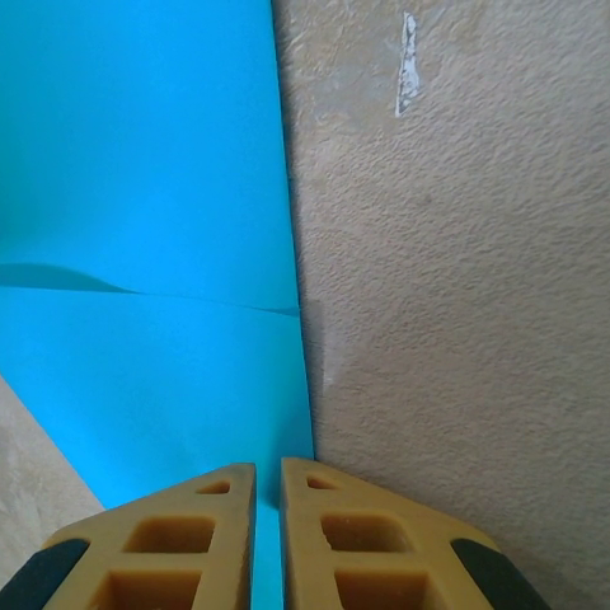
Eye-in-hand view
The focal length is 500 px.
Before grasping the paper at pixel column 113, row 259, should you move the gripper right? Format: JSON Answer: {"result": false}
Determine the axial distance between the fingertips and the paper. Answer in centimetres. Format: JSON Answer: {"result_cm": 3.5}
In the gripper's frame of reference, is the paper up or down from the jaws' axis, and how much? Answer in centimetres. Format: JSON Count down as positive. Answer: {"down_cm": -3.1}
